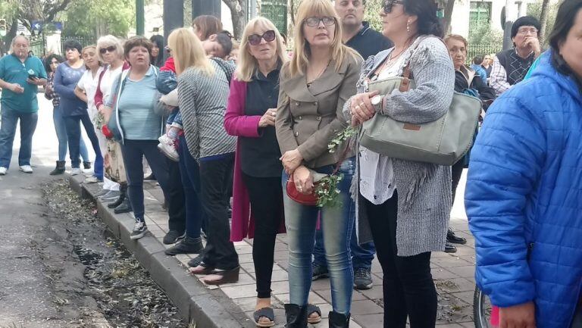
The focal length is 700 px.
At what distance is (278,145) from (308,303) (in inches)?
42.5

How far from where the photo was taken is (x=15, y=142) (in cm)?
1486

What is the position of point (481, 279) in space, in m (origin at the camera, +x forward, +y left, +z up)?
(2.16, -0.59, -0.36)

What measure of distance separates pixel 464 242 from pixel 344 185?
2894 millimetres

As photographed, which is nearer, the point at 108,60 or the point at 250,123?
the point at 250,123

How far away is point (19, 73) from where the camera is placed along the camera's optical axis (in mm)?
11367

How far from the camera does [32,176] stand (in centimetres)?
1075

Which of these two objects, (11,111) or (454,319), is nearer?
(454,319)

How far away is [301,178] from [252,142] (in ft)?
2.14

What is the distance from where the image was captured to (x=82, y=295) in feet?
18.0

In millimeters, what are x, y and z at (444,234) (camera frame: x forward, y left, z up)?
(3061, -672, -308)

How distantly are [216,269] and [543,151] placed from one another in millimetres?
3517

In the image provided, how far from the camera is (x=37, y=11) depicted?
46.8 metres

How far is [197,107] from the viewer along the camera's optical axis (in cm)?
530

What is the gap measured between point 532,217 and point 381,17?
1520 mm

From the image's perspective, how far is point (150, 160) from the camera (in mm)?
6566

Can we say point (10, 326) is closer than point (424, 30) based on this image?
No

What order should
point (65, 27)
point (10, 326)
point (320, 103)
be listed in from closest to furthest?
1. point (320, 103)
2. point (10, 326)
3. point (65, 27)

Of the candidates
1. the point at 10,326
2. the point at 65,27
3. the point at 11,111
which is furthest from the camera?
the point at 65,27

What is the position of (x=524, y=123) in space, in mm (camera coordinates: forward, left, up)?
(2104, -701, 123)

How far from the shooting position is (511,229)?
2096 millimetres

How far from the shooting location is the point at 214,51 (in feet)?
20.2

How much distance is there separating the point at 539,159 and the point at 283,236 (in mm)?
4726
